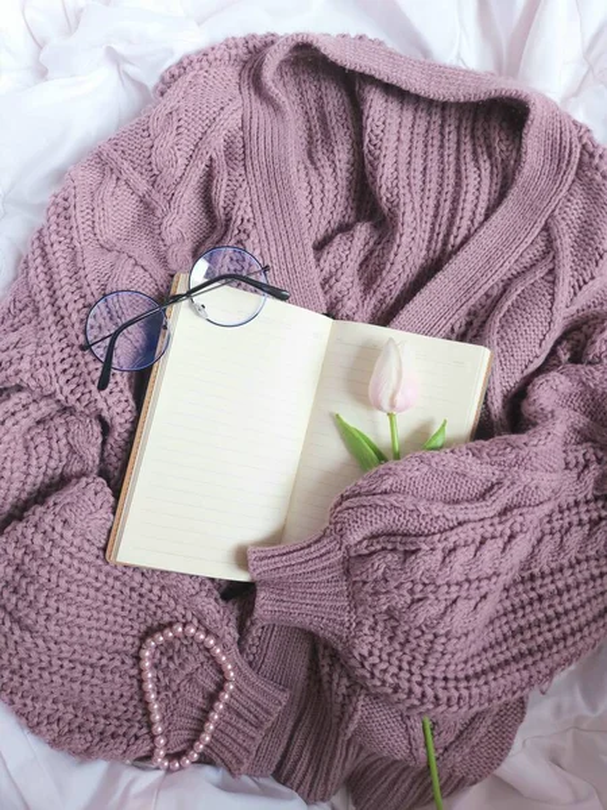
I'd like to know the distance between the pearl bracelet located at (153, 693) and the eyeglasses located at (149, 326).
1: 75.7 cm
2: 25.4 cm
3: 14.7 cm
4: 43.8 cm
2
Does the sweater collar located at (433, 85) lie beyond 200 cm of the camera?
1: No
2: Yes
1
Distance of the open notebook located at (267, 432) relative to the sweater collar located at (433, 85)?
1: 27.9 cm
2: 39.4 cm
1
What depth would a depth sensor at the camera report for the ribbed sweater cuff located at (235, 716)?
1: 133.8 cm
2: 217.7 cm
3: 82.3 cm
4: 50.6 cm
3
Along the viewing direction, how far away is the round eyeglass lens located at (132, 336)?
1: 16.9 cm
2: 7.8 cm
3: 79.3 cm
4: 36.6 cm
3
